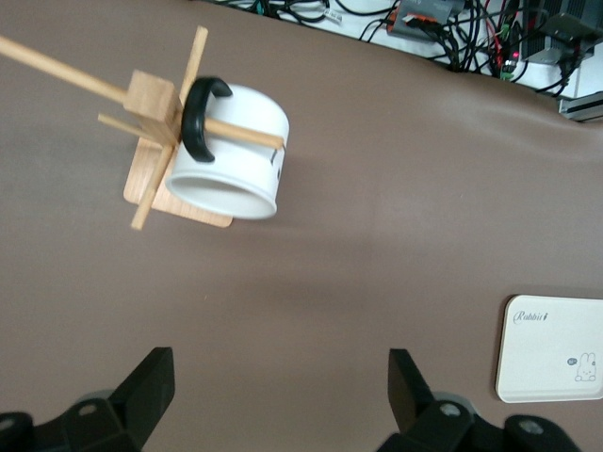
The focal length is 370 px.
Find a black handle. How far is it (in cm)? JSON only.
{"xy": [203, 87], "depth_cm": 25.0}
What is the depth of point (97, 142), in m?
0.521
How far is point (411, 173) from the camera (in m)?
0.655
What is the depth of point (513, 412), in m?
0.747
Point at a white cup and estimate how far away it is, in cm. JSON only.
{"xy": [243, 174], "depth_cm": 27.8}
